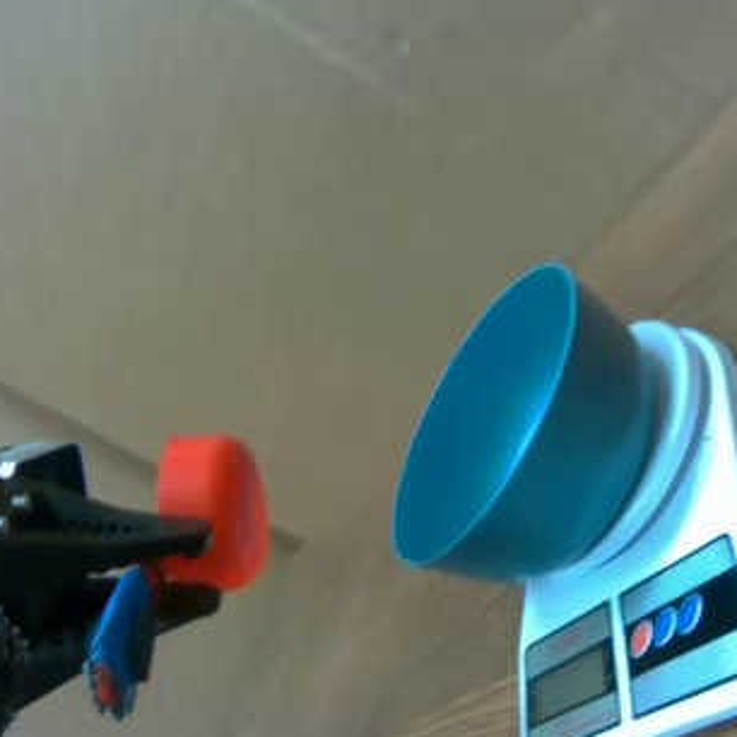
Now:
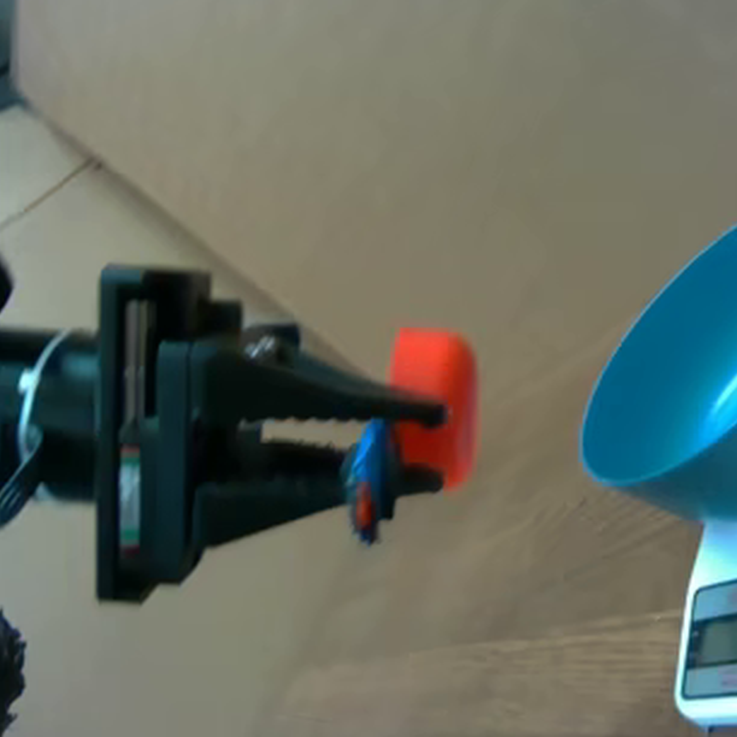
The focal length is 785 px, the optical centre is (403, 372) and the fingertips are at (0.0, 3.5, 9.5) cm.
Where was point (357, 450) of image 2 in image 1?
[106, 607]
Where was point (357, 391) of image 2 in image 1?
[114, 538]
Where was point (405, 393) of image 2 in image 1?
[169, 524]
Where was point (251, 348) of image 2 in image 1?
out of view
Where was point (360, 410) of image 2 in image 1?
[120, 556]
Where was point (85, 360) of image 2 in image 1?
out of view
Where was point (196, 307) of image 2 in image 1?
out of view
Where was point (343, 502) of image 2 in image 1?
[84, 672]
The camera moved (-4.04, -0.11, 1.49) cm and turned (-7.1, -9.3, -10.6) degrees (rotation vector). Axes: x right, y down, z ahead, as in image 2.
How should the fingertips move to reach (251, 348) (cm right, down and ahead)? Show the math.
Same point in image 1: out of view, so can't triangulate
Depth by eye ≈ 24.6 cm
Right of the camera = (x - centre x) × depth / focal length = (251 - 403) × 24.6 / 785 = -4.8 cm
Down from the camera = (y - centre y) × depth / focal length = (348 - 372) × 24.6 / 785 = -0.8 cm
Offset = (right, down, depth) - fingertips = (-4.8, -0.8, 24.6) - (0.0, 3.5, 9.5) = (-4.8, -4.3, 15.1) cm
Between the fingers? no
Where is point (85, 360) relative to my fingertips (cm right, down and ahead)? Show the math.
Same point in image 1: out of view, so can't triangulate
Depth by eye ≈ 23.6 cm
Right of the camera = (x - centre x) × depth / focal length = (85 - 403) × 23.6 / 785 = -9.6 cm
Down from the camera = (y - centre y) × depth / focal length = (360 - 372) × 23.6 / 785 = -0.4 cm
Offset = (right, down, depth) - fingertips = (-9.6, -0.4, 23.6) - (0.0, 3.5, 9.5) = (-9.6, -3.9, 14.1) cm
Between the fingers? no
